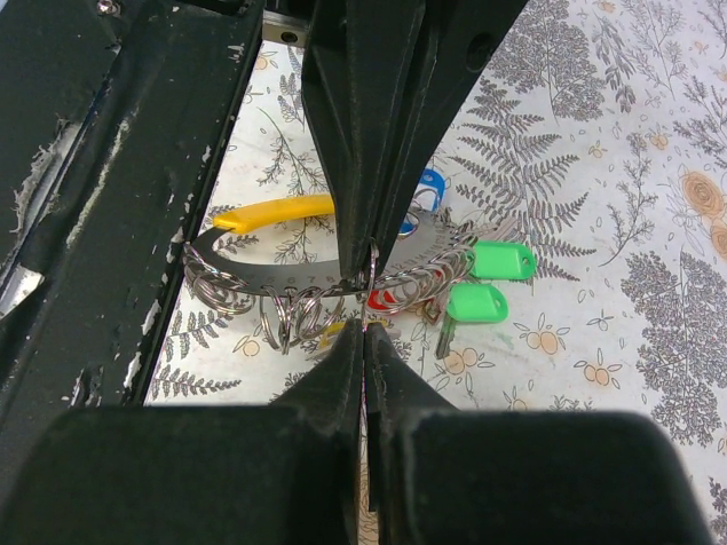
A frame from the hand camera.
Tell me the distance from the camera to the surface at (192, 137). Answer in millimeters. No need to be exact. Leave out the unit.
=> 239
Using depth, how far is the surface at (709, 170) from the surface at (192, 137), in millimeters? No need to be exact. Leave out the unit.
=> 375
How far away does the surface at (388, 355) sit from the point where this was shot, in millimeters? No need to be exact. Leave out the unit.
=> 110
